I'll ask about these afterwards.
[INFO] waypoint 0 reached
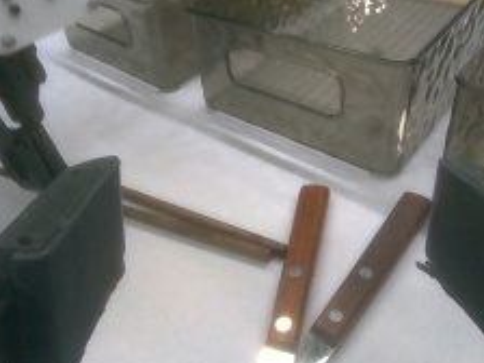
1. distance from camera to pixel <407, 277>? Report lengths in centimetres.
22.6 cm from the camera.
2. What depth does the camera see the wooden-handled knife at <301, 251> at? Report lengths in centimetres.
Approximately 23.0 cm.
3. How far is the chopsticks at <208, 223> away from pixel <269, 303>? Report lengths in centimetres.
About 5.9 cm, straight-line.
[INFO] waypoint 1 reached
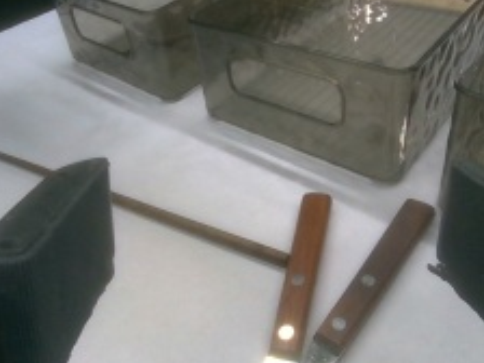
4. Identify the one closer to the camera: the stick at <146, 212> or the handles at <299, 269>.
The handles sits closer.
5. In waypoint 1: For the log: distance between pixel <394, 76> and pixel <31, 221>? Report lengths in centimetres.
Estimated: 19.7 cm.
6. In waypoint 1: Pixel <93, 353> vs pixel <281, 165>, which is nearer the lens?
Pixel <93, 353> is nearer.
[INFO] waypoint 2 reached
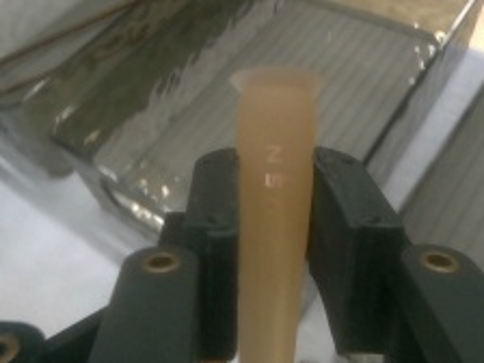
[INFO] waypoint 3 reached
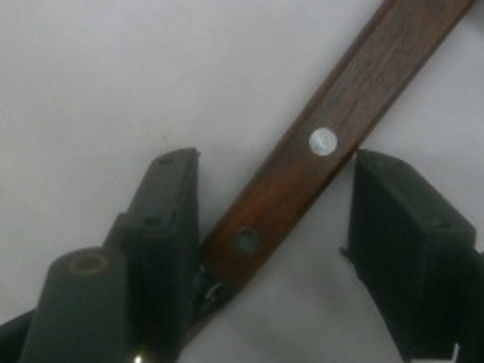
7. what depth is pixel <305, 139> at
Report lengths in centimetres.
It's about 10.0 cm away.
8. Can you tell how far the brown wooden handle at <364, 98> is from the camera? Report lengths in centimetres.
9.9 cm from the camera.
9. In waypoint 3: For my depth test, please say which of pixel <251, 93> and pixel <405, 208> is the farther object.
That's pixel <251, 93>.
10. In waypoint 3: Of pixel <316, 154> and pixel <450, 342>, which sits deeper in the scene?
Pixel <316, 154>, I'd say.
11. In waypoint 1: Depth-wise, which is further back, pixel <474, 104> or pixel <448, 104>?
Pixel <448, 104>, I'd say.
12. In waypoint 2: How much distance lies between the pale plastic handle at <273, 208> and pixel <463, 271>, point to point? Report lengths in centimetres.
The distance is about 3.2 cm.
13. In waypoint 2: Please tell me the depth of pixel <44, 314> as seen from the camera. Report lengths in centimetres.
Approximately 27.2 cm.
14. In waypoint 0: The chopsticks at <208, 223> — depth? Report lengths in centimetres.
Around 25.9 cm.
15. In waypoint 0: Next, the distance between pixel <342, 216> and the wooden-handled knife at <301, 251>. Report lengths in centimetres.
I get 4.0 cm.
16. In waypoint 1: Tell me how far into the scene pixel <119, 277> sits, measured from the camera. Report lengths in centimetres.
Depth: 24.6 cm.
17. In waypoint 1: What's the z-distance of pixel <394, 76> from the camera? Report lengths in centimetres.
Looks like 22.7 cm.
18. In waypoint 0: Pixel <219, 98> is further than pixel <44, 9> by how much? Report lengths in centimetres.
Close to 13.1 cm.
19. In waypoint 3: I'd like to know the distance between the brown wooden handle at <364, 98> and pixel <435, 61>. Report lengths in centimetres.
Best guess: 2.4 cm.
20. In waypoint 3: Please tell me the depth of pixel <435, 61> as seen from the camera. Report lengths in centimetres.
10.8 cm or so.
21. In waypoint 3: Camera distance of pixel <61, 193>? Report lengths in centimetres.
It's 11.1 cm away.
